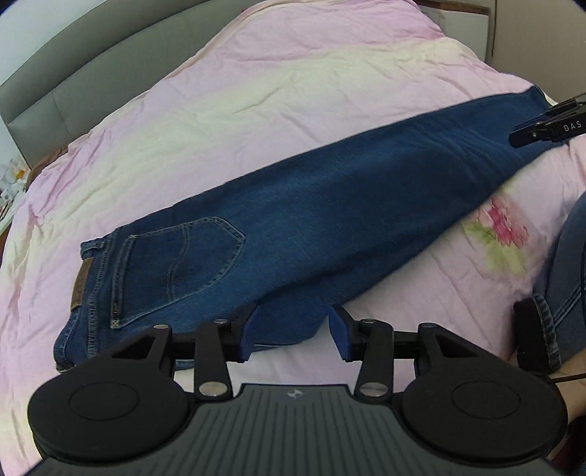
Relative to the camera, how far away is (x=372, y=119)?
41.1cm

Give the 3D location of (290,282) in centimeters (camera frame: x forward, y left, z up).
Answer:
(27.7, 0.4, -3.7)

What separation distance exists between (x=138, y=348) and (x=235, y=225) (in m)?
0.263

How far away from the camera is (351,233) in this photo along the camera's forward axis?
11.76 inches

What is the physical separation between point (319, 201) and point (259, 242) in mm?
88

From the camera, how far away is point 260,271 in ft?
0.953

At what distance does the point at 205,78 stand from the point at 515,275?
31.52 inches

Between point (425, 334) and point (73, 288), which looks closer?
point (425, 334)

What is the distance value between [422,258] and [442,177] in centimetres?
12.8

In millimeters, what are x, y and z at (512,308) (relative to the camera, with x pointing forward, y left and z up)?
(237, -255, -72)

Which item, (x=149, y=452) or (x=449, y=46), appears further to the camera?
(x=449, y=46)

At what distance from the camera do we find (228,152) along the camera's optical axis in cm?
41.2

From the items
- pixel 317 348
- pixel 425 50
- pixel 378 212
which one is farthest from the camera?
pixel 425 50

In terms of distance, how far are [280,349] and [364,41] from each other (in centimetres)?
83.4

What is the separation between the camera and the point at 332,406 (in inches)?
2.20

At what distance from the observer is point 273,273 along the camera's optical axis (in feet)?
0.936

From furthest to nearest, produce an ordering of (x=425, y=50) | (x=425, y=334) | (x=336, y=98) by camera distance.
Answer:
(x=425, y=50), (x=336, y=98), (x=425, y=334)

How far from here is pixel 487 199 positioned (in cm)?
30.4

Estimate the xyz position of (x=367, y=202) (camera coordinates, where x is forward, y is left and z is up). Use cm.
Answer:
(32.0, -8.9, 5.3)

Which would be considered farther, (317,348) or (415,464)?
(317,348)

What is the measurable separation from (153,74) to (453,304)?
3.605 ft

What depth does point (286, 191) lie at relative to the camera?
34.9 centimetres

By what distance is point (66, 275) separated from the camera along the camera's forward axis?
13.60 inches
